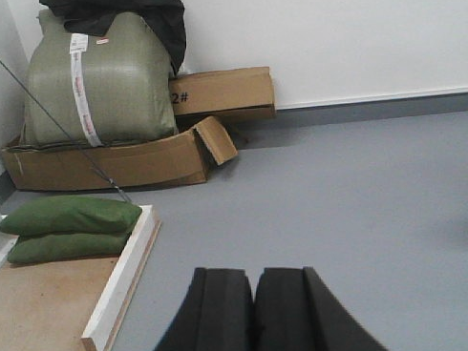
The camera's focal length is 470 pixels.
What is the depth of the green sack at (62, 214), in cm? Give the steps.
True span ≈ 46.2 cm
Opposite edges: (5, 217), (140, 212)
Apparent span = √((140 - 5)² + (217 - 212)²) = 135 px
Depth = focal length · true span / apparent span = 470 · 46.2 / 135 = 160.8 cm
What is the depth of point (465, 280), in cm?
138.1
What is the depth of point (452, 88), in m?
2.38
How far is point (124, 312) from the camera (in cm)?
142.3
